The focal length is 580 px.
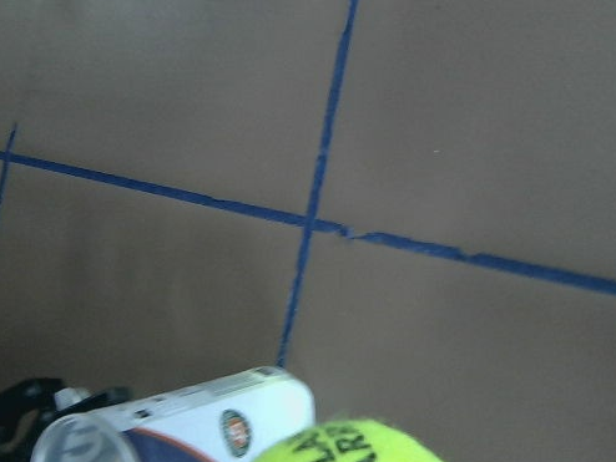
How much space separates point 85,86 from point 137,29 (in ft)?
0.29

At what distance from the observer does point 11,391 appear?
0.35 meters

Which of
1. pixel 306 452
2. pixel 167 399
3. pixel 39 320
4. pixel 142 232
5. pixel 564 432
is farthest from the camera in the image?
pixel 39 320

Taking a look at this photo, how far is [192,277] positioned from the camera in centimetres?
53.2

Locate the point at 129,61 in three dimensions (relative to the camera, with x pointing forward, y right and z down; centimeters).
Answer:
(59.0, -18.6, -17.6)

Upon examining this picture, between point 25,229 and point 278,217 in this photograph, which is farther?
point 25,229

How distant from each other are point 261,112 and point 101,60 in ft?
0.71

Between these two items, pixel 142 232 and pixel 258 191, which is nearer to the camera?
pixel 258 191

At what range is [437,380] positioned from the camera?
427mm

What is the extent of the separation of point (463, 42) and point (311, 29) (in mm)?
134

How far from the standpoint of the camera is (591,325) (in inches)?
15.19

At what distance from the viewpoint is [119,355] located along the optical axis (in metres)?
0.56

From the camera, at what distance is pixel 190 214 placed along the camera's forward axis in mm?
539

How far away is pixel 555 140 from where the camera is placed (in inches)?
15.90

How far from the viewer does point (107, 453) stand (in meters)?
0.32

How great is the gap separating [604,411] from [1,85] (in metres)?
0.70

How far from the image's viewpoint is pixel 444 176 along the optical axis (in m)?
0.44

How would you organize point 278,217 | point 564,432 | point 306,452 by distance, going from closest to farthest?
point 306,452 → point 564,432 → point 278,217

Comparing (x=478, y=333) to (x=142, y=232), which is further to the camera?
(x=142, y=232)

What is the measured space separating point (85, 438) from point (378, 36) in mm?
361

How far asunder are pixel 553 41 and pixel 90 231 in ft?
1.51

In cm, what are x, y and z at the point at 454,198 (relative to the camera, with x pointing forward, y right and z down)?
(43.2, 10.9, -2.4)

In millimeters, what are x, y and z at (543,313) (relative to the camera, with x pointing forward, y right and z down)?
(399, 161, 56)
